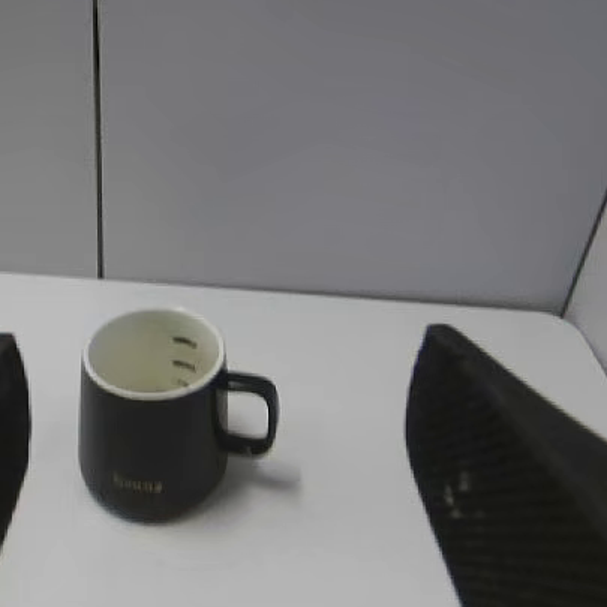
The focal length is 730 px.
- need to line the fingers up with the mug handle, which way, left or right? Tell me briefly.
- Compared with the jaws, the mug handle is off to the right.
- if the hand moves 600 mm straight ahead, does it still fall short of the mug handle
(yes/no)
- No.
